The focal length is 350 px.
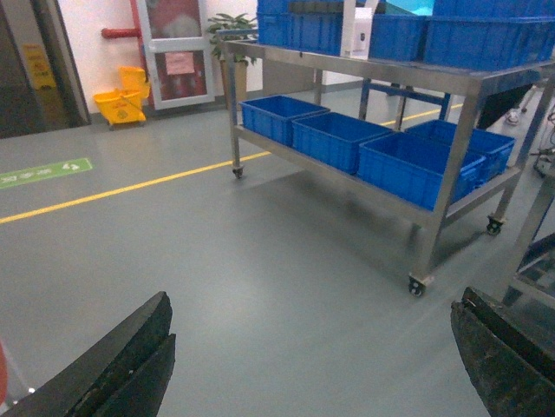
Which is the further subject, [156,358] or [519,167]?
[519,167]

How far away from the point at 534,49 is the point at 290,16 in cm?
112.7

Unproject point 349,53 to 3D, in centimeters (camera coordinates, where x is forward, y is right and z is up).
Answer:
(152.5, 27.5, 71.1)

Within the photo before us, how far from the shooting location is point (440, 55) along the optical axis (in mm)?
1418

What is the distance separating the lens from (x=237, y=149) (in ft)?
7.954

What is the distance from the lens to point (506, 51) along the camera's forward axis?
4.070 feet

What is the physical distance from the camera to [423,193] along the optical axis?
1.397m

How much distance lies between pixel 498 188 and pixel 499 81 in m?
0.648

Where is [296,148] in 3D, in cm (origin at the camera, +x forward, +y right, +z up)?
(195.2, 5.6, 37.4)

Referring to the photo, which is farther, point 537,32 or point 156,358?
point 537,32

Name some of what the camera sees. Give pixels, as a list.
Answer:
- shelf [450, 82]

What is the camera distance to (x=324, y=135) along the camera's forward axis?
5.665 ft

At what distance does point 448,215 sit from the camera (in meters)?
1.363

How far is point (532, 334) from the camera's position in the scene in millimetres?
76

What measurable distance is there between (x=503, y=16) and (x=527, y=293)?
97.2cm

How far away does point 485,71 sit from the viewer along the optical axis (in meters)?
1.262

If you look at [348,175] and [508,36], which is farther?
[348,175]

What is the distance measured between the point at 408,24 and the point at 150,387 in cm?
168.6
